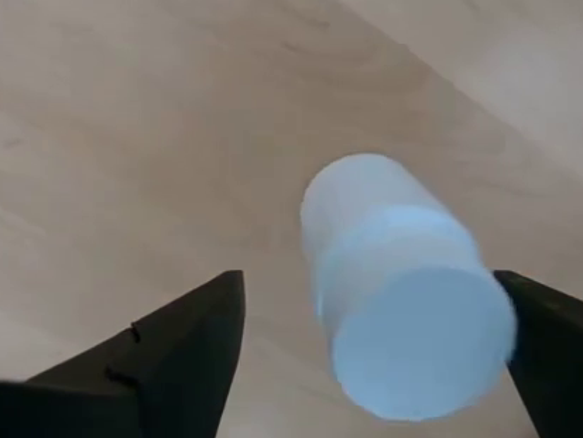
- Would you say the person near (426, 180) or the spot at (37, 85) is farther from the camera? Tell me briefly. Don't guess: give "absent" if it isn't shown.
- absent
- Looking at this photo, what's the depth of the table near (79, 109) (centimeters)? Tell me briefly. Don't guess: give "absent" if it isn't shown.
- It's about 13.4 cm away.
- Estimate depth: the spot at (572, 78). (in centimeters) Tell me briefly.
- About 13.5 cm from the camera.
- Point to a pill bottle. Don't guess: give "absent" if it isn't shown.
- (404, 300)
